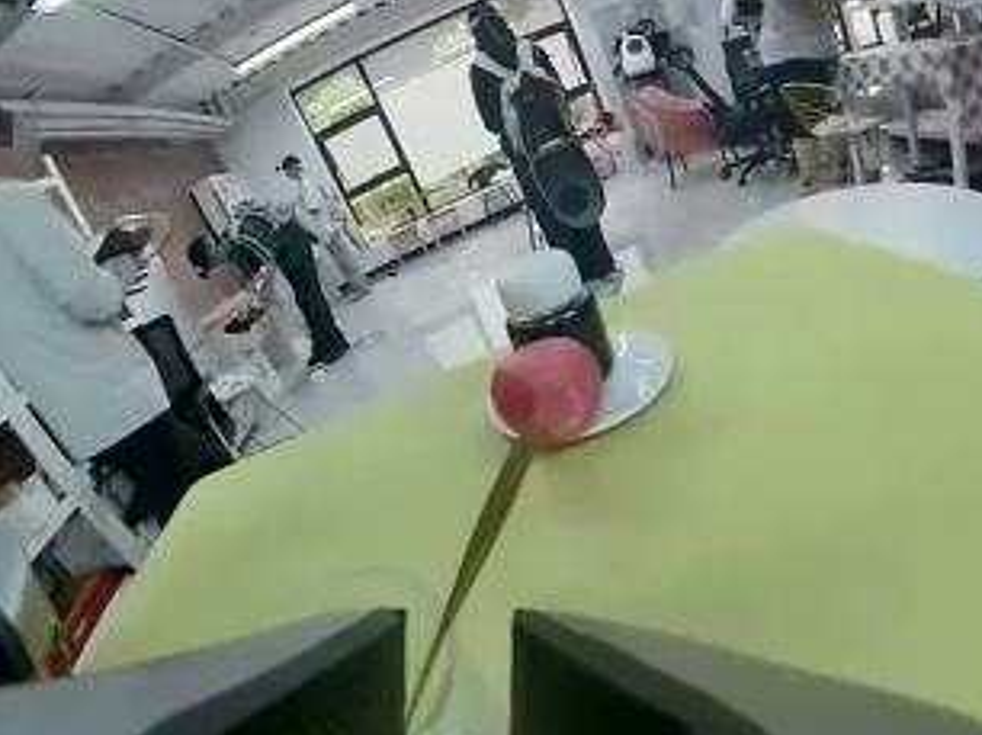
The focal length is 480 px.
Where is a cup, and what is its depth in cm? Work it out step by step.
Pixel: (543, 293)
Opposite edges: (507, 335), (599, 305)
Span in pixels = sqrt((599 - 507)**2 + (335 - 305)**2) = 97 px
True span ~ 7.2 cm
Distance from the camera = focal length * true span / span in pixels = 480 * 7.2 / 97 = 35.6 cm
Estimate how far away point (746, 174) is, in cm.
298.8
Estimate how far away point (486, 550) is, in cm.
28.2
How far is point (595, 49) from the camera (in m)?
3.917
